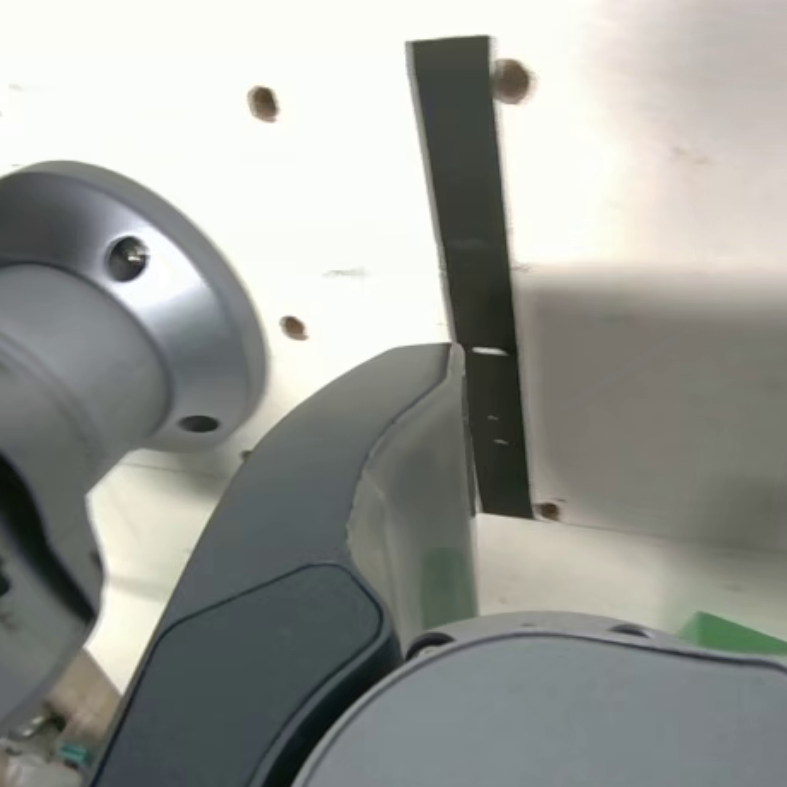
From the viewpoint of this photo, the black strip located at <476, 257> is 17.8 centimeters away.
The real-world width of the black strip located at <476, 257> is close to 1.9 centimeters.
